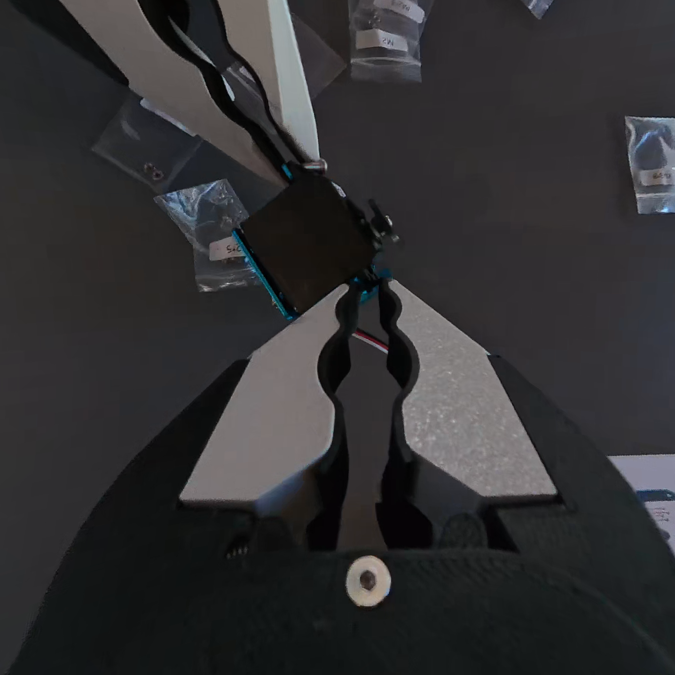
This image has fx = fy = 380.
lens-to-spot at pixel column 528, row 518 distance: 6.0 centimeters
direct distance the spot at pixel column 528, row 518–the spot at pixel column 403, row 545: 15.8 centimeters
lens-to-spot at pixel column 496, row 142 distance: 21.0 centimeters
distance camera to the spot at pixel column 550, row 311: 20.8 centimeters
